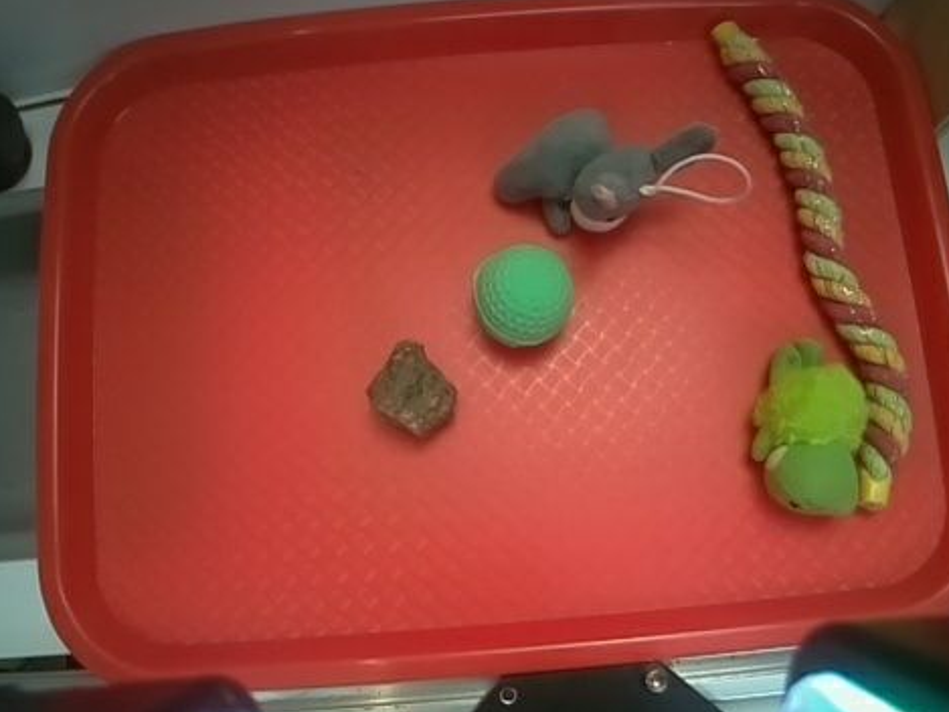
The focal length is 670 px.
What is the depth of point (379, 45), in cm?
30.6
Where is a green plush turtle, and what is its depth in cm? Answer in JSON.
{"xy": [810, 425], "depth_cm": 26.5}
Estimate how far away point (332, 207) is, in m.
0.303
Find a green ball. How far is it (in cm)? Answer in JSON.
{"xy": [525, 294], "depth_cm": 26.3}
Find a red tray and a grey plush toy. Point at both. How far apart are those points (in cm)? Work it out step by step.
Red tray: at (272, 567), depth ~ 28.8 cm
Grey plush toy: at (587, 172), depth ~ 26.8 cm
Difference across the image ~ 21.2 cm
Depth difference = 28.8 - 26.8 = 2.0 cm
Straight-line distance = sqrt(difference across the image**2 + depth difference**2) = sqrt(21.2**2 + 2.0**2) = 21.3 cm
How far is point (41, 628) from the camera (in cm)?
28.8
